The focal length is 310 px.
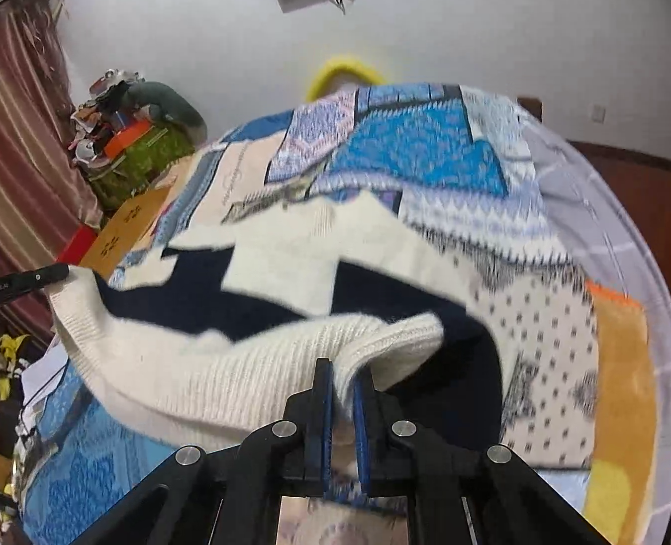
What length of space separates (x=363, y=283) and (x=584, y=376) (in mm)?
223

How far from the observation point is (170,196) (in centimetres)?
70.4

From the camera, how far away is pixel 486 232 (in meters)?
0.316

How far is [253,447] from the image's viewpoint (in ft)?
0.218

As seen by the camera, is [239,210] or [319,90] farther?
[319,90]

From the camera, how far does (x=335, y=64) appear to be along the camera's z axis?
3.918 feet

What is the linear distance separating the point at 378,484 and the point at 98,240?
1.114 meters

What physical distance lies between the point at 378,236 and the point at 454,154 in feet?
0.880

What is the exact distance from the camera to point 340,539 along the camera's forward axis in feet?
0.400

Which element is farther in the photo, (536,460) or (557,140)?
(557,140)

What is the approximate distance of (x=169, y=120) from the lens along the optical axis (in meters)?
1.417

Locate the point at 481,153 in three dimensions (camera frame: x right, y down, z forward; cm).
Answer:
(21.6, -18.1, 40.0)

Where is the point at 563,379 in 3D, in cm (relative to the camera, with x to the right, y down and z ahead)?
(20.4, 9.1, 20.7)

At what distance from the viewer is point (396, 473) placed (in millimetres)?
61

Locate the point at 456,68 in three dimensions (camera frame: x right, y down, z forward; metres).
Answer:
(0.534, -0.926, 1.075)

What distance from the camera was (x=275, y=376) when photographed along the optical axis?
0.135 meters

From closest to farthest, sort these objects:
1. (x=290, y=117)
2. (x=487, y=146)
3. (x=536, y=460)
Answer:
1. (x=536, y=460)
2. (x=487, y=146)
3. (x=290, y=117)

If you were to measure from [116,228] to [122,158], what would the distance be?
78.2 cm

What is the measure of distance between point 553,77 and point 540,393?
149.5 cm

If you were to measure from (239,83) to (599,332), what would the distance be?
1707 mm

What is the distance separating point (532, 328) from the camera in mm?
235

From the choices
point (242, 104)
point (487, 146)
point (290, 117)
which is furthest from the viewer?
point (242, 104)
